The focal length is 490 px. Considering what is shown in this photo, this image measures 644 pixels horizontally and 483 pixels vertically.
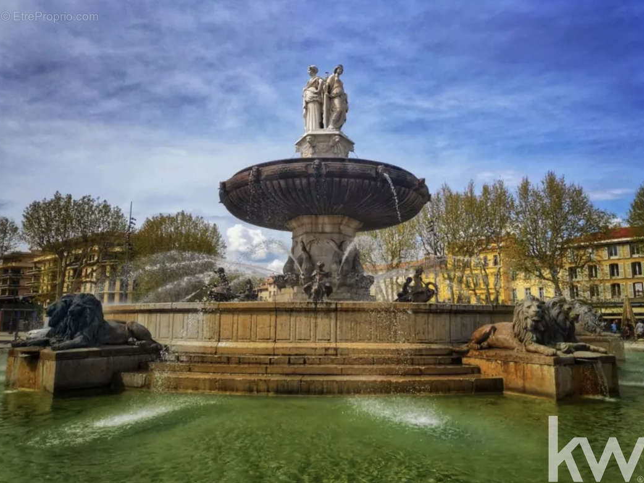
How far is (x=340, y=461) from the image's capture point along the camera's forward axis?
4201 mm

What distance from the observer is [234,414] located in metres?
5.88

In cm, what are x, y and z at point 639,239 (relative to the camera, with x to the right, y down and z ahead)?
(1937, -13, 3009)

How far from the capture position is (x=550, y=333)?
8.00 meters

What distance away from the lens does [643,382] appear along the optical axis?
9.09 m

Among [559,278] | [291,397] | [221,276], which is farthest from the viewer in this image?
[559,278]

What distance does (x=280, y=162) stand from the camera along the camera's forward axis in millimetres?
11567

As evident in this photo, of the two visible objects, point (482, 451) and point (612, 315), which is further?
point (612, 315)

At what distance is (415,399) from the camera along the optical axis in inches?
266

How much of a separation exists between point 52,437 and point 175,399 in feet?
6.41

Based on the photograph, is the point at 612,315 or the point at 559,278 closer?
the point at 559,278

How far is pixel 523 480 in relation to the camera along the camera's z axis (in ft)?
12.5

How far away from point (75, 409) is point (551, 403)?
624 centimetres

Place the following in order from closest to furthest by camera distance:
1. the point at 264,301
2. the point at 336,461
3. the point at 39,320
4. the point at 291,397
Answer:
the point at 336,461 → the point at 291,397 → the point at 264,301 → the point at 39,320

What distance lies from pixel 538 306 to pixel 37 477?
7056mm

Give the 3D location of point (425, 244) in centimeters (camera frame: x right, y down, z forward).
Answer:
(645, 17, 3069)

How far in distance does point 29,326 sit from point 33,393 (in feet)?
135

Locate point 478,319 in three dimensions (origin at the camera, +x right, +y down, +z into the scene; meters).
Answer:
(3.17, 1.58, 9.95)

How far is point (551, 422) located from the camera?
558 centimetres

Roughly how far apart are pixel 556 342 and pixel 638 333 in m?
21.8

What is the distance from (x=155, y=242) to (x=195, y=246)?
2548mm

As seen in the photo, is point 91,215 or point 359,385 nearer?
point 359,385

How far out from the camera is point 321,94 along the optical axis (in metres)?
14.8
